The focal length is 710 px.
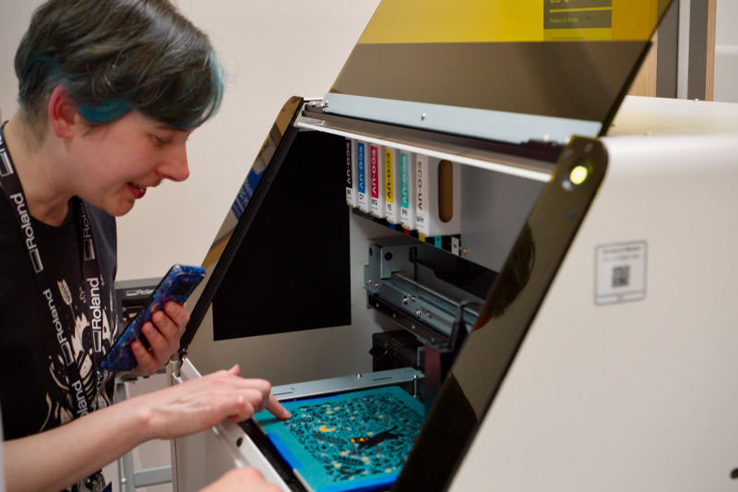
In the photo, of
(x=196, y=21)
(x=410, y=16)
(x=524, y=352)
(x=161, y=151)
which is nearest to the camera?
(x=524, y=352)

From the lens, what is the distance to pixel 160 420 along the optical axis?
111 centimetres

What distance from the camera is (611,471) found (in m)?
0.85

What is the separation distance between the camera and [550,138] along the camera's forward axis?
32.8 inches

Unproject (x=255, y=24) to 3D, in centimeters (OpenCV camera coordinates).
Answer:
(-54, -105, 336)

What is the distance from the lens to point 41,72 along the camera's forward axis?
1.15 meters

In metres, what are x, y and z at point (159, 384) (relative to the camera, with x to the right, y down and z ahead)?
(-0.94, 0.62, 3.16)

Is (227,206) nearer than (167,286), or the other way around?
(167,286)

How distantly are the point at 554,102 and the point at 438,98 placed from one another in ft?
0.90

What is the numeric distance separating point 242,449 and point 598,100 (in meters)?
0.73

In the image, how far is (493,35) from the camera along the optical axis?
47.3 inches

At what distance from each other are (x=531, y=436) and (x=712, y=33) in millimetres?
3212

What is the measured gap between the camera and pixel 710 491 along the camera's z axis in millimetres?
915

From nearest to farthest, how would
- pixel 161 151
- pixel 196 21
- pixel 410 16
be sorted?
1. pixel 161 151
2. pixel 410 16
3. pixel 196 21

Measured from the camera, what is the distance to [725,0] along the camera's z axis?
3.50 meters

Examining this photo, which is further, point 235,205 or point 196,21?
point 196,21

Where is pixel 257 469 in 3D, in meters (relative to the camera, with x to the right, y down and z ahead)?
(-0.16, 0.33, 1.05)

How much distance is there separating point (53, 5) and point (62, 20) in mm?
51

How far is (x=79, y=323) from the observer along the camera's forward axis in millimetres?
1330

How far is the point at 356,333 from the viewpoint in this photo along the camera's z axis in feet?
5.45

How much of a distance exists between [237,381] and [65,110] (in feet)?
1.69

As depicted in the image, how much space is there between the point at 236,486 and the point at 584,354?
19.2 inches

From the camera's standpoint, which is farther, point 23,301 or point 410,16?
point 410,16
